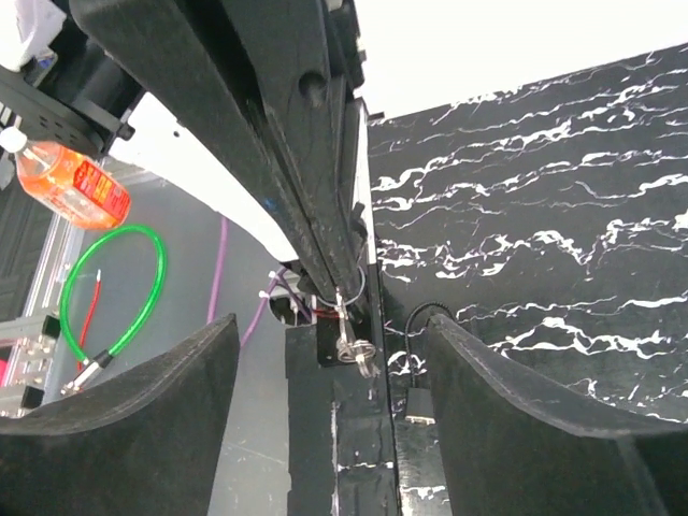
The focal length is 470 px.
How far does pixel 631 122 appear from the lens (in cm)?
58.8

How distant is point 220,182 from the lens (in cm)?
39.7

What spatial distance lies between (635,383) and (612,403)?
0.031 metres

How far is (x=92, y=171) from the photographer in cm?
70.2

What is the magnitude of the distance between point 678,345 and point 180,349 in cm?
51.2

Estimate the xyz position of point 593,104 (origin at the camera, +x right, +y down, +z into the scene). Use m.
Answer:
(0.328, -0.201, 0.616)

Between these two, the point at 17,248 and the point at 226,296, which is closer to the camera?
the point at 226,296

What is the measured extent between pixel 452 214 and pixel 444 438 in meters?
0.515

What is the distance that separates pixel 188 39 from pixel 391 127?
62.0 centimetres

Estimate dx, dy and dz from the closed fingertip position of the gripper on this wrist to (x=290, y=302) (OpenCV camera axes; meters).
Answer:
(-0.065, 0.038, 0.458)

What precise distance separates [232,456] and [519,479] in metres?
0.534

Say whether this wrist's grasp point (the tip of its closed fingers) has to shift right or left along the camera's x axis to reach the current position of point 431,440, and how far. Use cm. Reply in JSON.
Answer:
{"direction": "right", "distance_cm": 9.5}

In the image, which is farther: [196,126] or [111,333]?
[111,333]

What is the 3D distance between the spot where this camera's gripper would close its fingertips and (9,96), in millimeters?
332

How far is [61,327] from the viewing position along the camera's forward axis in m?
0.700

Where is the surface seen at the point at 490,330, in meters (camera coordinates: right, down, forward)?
(0.162, 0.080, 0.518)

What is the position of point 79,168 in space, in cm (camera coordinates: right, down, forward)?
(-39.0, -13.2, 67.6)

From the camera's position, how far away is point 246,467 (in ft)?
1.725

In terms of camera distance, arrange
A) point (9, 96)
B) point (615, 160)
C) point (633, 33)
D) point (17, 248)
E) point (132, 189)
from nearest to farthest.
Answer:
point (9, 96) → point (615, 160) → point (633, 33) → point (132, 189) → point (17, 248)

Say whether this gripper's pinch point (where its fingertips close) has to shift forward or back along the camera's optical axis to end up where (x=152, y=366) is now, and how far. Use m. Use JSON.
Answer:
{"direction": "back", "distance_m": 0.050}

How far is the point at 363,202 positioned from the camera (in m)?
0.656

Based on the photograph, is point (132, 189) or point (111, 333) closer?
point (111, 333)

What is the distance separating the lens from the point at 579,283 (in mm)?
515

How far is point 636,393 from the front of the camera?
0.450 metres

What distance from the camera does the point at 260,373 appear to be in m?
0.574

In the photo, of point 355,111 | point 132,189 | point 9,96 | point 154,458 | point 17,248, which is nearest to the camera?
point 154,458

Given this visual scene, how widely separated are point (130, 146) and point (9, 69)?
0.091 meters
